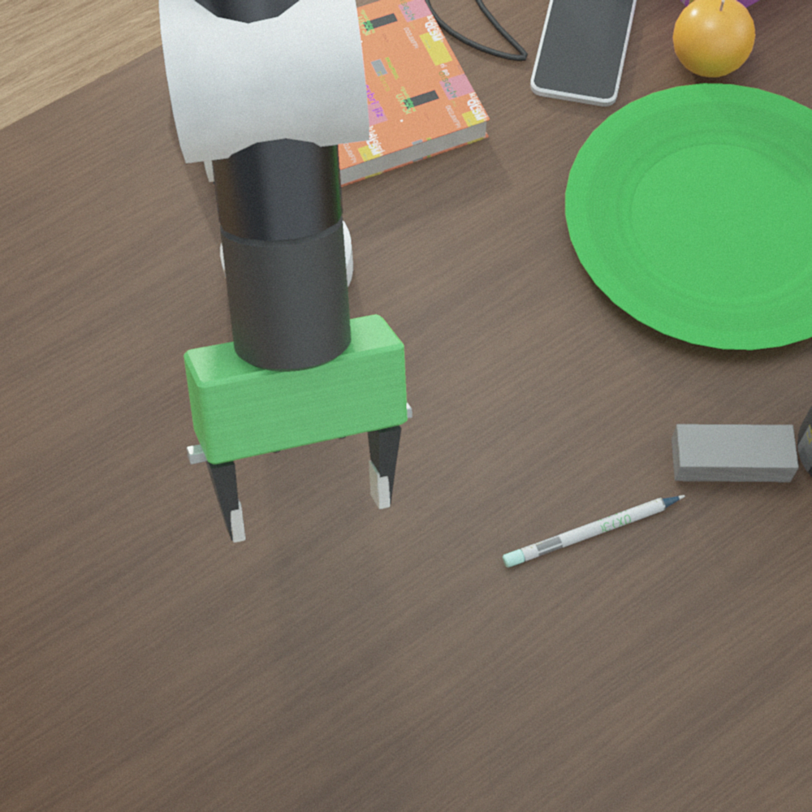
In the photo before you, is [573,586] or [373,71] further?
[373,71]

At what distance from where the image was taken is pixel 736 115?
1.096 m

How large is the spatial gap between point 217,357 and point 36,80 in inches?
60.04

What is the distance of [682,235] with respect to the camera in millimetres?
1052

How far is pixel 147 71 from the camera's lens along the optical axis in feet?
3.742

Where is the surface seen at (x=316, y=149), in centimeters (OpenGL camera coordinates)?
(-3.9, 11.2, -59.5)

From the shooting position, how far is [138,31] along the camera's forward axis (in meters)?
2.078

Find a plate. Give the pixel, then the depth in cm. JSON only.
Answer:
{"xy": [701, 214], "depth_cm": 106.1}

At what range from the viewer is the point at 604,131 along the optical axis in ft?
3.563

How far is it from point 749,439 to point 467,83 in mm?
375

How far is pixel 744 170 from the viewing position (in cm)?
108.0

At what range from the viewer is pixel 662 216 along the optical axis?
1.061 metres

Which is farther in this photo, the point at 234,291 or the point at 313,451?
the point at 313,451

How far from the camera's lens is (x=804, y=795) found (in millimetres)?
862

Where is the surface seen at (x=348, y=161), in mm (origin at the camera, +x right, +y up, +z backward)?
(-45, 192, -1067)

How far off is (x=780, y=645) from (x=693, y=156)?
1.321 feet

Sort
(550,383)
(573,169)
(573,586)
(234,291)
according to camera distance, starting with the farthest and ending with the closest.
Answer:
(573,169), (550,383), (573,586), (234,291)

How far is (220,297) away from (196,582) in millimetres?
230
